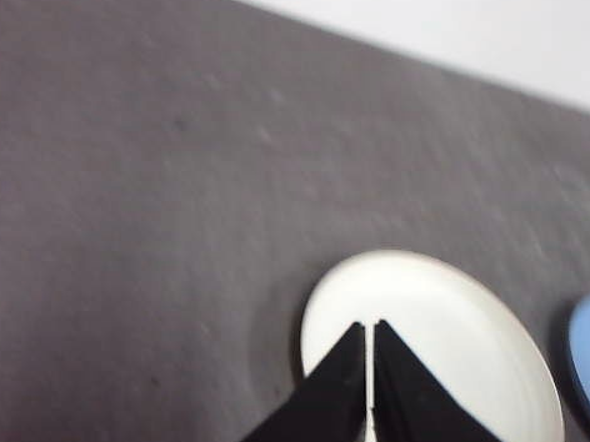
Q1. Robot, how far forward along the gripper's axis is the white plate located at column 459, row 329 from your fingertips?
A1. Along the tool axis, the white plate located at column 459, row 329 sits beyond the tool tip by 11.3 in.

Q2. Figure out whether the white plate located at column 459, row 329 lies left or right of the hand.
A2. To reach the white plate located at column 459, row 329, the hand has to go right.

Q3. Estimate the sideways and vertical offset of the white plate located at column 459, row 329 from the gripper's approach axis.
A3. The sideways and vertical offset from the gripper's axis to the white plate located at column 459, row 329 is 2.8 in to the right and 7.3 in down.

